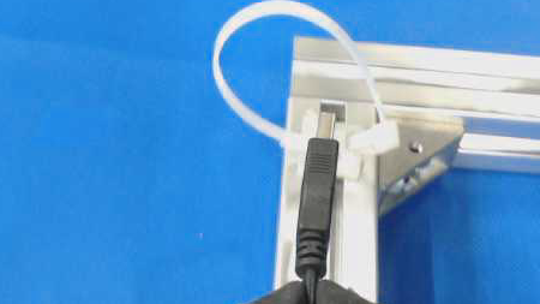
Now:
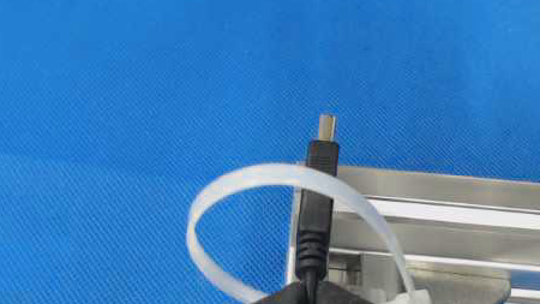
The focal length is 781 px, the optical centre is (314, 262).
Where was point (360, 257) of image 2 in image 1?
[345, 107]
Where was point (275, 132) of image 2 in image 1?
[278, 27]
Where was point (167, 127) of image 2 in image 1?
[189, 22]
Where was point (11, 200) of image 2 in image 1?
[65, 76]
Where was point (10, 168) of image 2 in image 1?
[63, 53]
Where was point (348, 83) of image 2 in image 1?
out of view
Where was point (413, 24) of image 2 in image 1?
out of view
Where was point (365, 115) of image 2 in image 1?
[353, 14]
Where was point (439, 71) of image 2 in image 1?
out of view
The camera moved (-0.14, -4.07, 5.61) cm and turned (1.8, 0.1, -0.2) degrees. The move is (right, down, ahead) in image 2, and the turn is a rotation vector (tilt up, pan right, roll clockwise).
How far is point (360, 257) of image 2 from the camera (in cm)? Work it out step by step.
Match in image 1: (345, 107)
Lens distortion: small
With the camera's turn undone = (345, 107) rotated by (-1.8, -0.1, 0.2) degrees = (344, 132)
Shift in y = 132 - 257 = -125 px
Pixels from centre = 132 - 262 = -130 px
Depth = (focal length * move down - pixels from centre * move ahead) / shift = (781 * (-4.07) - (-130) * 5.61) / (-125) = (-3178.67 - (-729.3)) / (-125) = -2449.37 / (-125) = 19.6 cm
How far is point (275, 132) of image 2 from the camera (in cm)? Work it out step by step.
Match in image 1: (278, 27)
Lens distortion: small
With the camera's turn undone = (278, 27) rotated by (-1.8, -0.1, 0.2) degrees = (278, 53)
Shift in y = 53 - 132 = -79 px
Pixels from centre = 53 - 262 = -209 px
Depth = (focal length * move down - pixels from centre * move ahead) / shift = (781 * (-4.07) - (-209) * 5.61) / (-79) = (-3178.67 - (-1172.49)) / (-79) = -2006.18 / (-79) = 25.4 cm
